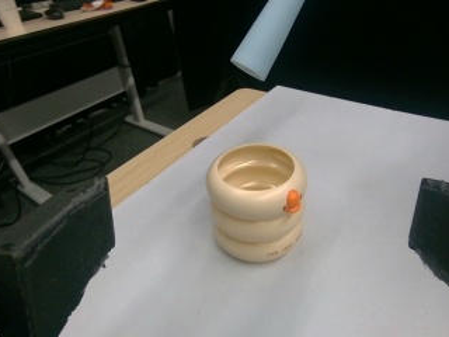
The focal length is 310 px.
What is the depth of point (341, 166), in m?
0.462
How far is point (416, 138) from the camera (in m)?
0.508
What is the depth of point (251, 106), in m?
0.638
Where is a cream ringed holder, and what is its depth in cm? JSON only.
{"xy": [257, 202], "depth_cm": 27.8}
